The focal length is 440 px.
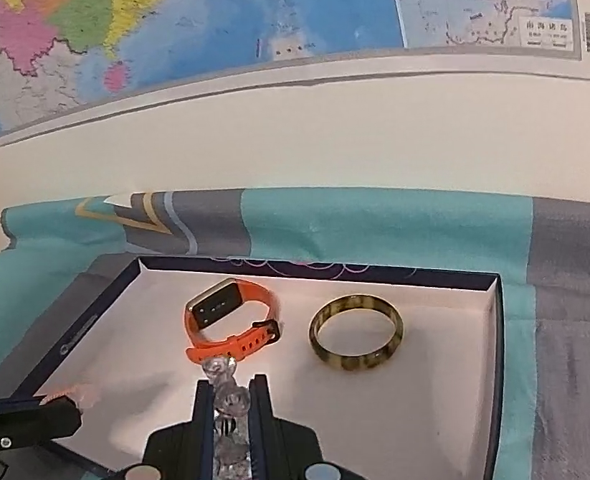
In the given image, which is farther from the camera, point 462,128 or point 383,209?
point 383,209

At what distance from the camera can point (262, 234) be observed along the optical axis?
40.8 cm

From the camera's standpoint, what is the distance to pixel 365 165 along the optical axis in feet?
1.183

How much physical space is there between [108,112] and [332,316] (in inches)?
12.50

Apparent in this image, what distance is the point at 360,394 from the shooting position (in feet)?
0.802

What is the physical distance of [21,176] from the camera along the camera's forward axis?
0.546 metres

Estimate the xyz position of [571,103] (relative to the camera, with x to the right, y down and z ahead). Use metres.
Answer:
(0.205, -0.103, 0.266)

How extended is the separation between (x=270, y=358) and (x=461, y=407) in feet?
0.419

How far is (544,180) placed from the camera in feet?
0.997

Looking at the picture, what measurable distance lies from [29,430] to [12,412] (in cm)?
1.1

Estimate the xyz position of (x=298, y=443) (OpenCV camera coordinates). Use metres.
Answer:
(0.002, 0.045, 0.090)

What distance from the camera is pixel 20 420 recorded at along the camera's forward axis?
0.156 m

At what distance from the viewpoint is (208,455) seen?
81 mm

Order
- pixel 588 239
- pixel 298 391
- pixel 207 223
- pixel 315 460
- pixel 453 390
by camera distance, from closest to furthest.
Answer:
pixel 315 460 → pixel 453 390 → pixel 298 391 → pixel 588 239 → pixel 207 223

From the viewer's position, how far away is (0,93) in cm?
46.5

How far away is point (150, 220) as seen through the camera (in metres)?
0.459

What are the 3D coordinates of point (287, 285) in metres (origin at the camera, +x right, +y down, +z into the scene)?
(-0.006, 0.034, 0.326)

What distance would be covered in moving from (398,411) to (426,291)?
0.293 feet

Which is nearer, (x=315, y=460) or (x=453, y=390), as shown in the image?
(x=315, y=460)

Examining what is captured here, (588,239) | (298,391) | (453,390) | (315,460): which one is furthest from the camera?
(588,239)

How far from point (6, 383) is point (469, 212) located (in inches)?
16.10

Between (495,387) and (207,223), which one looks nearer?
(495,387)

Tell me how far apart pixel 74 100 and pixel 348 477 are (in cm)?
48.3
